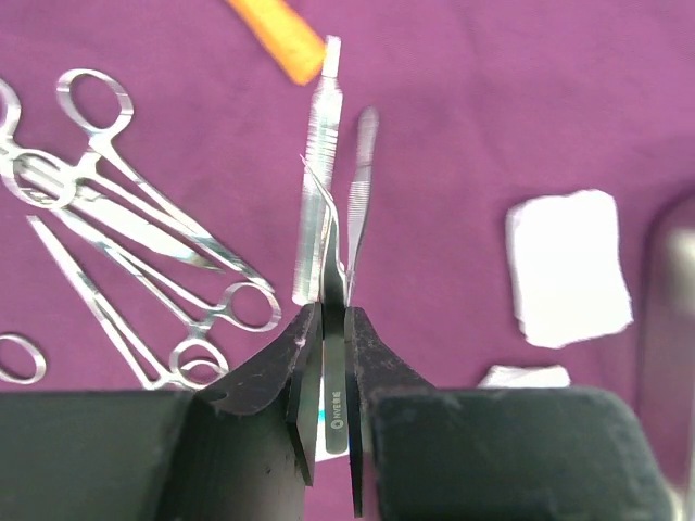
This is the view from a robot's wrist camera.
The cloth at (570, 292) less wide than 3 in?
yes
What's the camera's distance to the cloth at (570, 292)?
204 mm
